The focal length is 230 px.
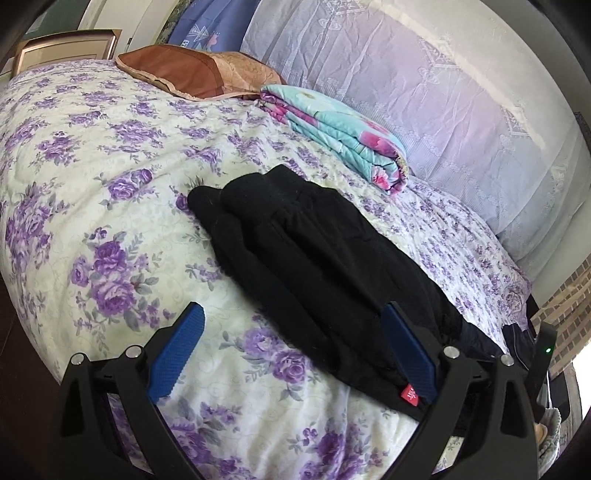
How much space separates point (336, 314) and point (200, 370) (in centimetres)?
7.8

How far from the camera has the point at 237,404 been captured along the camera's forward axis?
0.273 ft

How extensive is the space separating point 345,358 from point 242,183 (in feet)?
0.418

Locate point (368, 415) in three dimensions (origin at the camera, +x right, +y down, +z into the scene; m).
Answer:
(0.047, 0.107, 0.105)

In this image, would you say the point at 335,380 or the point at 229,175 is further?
the point at 229,175

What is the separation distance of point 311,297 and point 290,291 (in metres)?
0.012

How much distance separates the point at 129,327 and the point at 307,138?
52.9cm

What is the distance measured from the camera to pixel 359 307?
12.9cm

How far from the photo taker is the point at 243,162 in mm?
257

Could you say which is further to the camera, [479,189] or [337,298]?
[479,189]

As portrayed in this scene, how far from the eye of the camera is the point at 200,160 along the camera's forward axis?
0.644 feet

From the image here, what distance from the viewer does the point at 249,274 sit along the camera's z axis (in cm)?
12.1

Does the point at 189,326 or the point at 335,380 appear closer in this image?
the point at 189,326

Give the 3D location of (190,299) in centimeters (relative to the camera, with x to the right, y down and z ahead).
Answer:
(-5.4, 3.0, 10.9)

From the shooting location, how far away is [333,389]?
112 millimetres

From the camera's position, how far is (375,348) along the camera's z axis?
11.5 centimetres

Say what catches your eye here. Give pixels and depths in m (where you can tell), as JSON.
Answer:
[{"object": "purple-flowered white bedspread", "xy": [92, 207]}, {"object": "small red label", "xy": [409, 396], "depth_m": 0.111}, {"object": "black knit pants", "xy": [318, 266], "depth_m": 0.135}]

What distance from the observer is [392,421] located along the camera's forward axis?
106 millimetres
